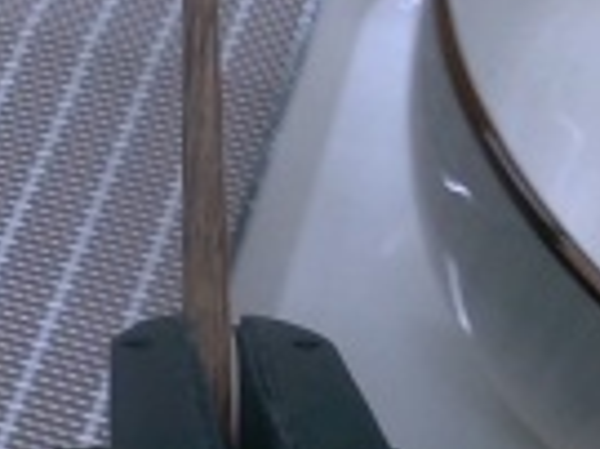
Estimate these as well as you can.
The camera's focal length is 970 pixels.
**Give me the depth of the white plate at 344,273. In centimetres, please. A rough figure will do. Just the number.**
17

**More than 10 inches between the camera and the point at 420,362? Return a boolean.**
false

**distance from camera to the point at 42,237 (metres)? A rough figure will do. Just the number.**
0.17

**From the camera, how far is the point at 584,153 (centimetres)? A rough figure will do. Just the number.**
16

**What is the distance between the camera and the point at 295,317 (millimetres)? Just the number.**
160

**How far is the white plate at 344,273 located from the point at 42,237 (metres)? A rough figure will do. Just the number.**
0.05

